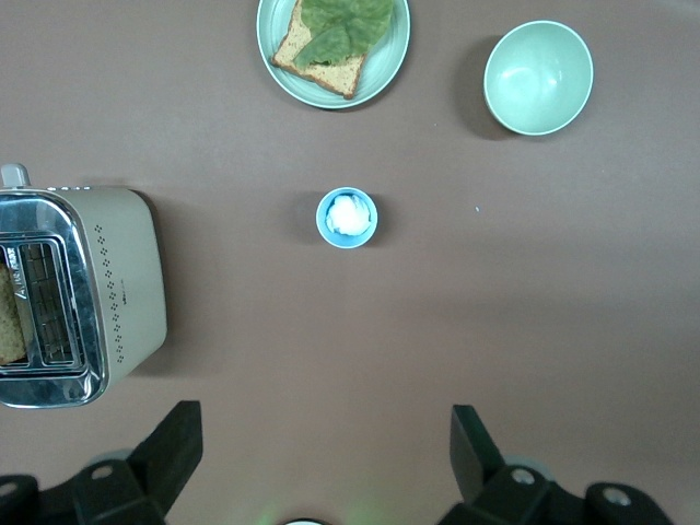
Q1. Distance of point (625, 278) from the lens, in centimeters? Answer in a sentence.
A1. The camera is separated from point (625, 278) by 62.6 cm.

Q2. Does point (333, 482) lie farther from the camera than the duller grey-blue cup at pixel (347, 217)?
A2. Yes

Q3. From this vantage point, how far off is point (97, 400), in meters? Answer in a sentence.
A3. Looking through the camera, point (97, 400) is about 0.683 m away.

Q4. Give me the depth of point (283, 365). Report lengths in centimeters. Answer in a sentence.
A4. Seen from the camera, point (283, 365) lies at a depth of 66.5 cm.

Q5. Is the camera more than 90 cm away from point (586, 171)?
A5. No

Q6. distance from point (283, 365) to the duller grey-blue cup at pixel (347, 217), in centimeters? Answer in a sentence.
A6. Measured point to point, point (283, 365) and the duller grey-blue cup at pixel (347, 217) are 25.6 cm apart.

